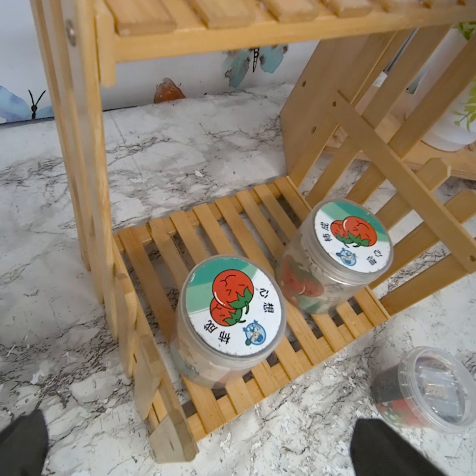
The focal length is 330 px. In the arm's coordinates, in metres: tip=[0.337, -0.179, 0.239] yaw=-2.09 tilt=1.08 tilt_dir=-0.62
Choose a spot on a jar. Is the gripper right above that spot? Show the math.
Jar: at (230, 306)
Spot straight below the gripper: (148, 469)
Offset right in the picture ≈ 0.047 m
Offset up in the picture ≈ 0.093 m
Picture right, in the arm's axes = (cos(yaw), sin(yaw)) = (cos(-2.09), sin(-2.09)) = (-0.496, -0.868)
Picture up, in the arm's axes = (-sin(yaw), cos(yaw)) = (0.868, -0.496)
Move = offset right * picture right + offset up * picture up = 0.047 * (-0.496, -0.868) + 0.093 * (0.868, -0.496) = (0.057, -0.087) m
Goal = tip + move = (0.337, -0.179) + (0.057, -0.087) = (0.394, -0.266) m
Length of the move = sqrt(0.057^2 + (-0.087)^2) = 0.104 m
Lined up (within 0.02 m)? 0.104 >= 0.02, so no
